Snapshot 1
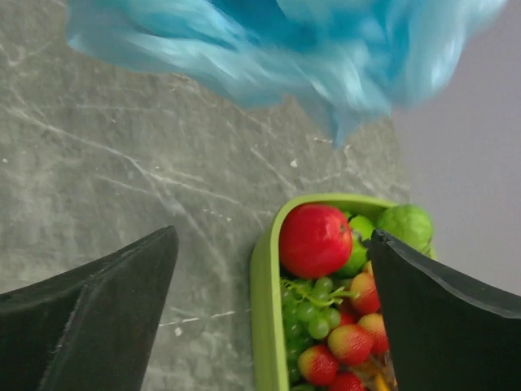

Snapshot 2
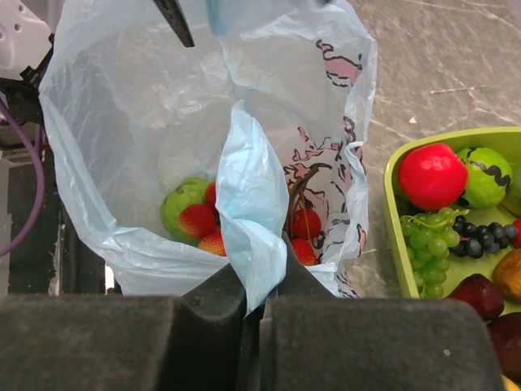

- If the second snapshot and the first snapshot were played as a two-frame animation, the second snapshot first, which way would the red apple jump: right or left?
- left
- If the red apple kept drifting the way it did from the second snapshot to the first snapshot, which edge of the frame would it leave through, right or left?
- left
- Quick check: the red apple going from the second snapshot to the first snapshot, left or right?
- left
